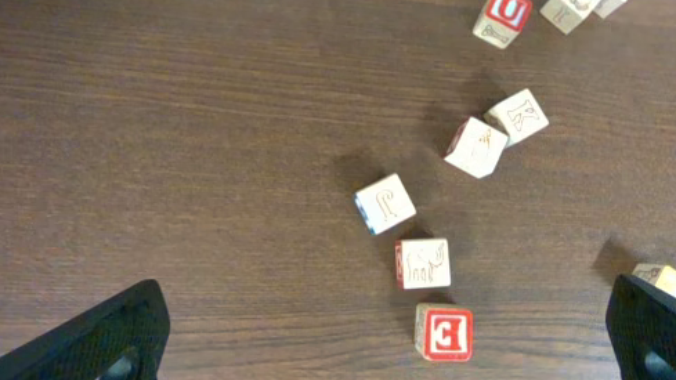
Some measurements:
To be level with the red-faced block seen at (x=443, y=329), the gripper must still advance 13.1cm.
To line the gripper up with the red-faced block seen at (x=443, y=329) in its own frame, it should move 3.3cm to the right and 15.7cm down.
